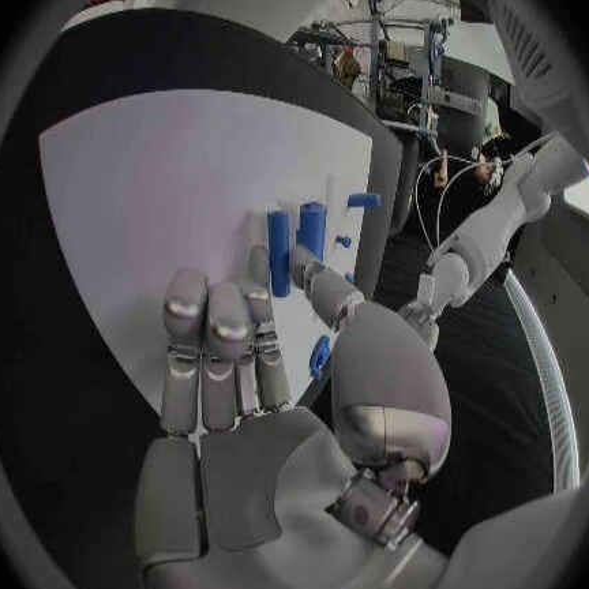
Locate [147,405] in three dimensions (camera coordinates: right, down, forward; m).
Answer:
(-0.109, 0.065, 0.100)

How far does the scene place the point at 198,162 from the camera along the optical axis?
8.7cm

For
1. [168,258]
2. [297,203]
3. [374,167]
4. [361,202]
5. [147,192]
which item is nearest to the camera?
[147,192]

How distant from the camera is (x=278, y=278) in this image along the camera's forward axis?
0.479 ft

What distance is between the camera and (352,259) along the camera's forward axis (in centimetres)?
35.4

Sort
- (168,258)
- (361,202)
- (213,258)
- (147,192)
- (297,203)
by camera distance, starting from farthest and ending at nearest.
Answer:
(361,202)
(297,203)
(213,258)
(168,258)
(147,192)

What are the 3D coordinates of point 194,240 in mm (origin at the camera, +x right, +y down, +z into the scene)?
(-62, -27, 101)

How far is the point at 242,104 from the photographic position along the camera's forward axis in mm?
92

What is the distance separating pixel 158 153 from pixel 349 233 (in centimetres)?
27.9

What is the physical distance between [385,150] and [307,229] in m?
0.36

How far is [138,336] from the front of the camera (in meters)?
0.09

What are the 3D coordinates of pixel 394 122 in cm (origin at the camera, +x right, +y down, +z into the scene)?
(62.3, -86.5, 85.5)

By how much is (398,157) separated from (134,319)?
70.1 cm

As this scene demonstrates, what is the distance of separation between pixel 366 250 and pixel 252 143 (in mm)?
387

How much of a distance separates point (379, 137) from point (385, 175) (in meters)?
0.12

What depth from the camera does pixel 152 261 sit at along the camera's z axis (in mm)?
83

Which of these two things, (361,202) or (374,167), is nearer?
(361,202)

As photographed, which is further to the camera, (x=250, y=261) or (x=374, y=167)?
(x=374, y=167)

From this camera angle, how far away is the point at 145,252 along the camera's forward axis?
0.08 metres

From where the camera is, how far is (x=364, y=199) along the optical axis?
0.730 ft

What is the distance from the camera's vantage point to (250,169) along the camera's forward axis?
116 millimetres

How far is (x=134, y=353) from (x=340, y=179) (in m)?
0.25

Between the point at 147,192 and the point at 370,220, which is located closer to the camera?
the point at 147,192
